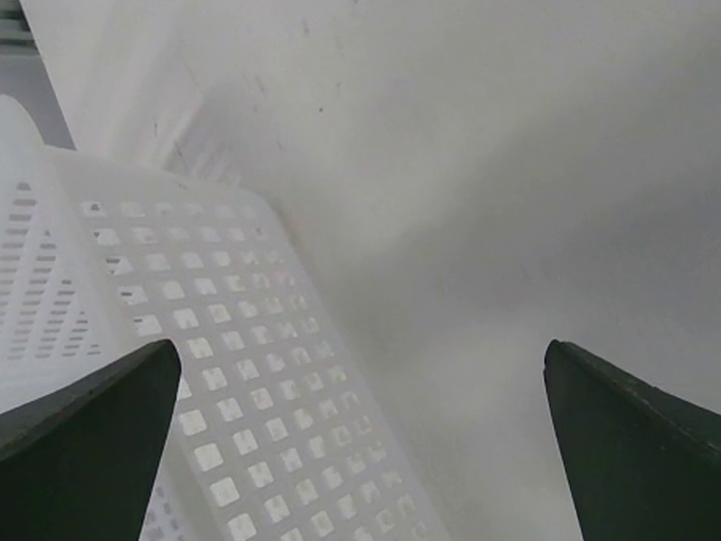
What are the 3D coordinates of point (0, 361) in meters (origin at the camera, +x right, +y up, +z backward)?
(-0.200, -0.051, -0.345)

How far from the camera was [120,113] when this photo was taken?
36.4 centimetres

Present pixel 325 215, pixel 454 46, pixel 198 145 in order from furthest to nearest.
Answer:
pixel 198 145 > pixel 325 215 > pixel 454 46

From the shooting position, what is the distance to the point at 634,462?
10.3 centimetres

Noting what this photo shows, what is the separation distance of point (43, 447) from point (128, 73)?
0.987ft

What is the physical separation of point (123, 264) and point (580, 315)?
0.441ft

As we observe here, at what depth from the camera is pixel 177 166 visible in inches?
12.95

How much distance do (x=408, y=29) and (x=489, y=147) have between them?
0.049 meters

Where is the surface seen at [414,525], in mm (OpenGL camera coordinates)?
(19, -89, -215)

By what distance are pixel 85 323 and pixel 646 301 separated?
290 millimetres

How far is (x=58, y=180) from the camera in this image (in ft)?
0.599

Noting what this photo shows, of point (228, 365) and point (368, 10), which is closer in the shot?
point (228, 365)

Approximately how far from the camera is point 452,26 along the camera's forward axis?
193 mm

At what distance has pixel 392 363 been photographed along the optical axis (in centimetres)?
23.9

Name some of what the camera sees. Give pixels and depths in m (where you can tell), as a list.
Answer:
- white mesh basket [234,424]
- white table [569,137]: 0.172 m

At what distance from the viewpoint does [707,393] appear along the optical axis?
0.158 meters

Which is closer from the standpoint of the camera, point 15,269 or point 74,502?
point 74,502

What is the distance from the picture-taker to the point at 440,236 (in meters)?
0.211
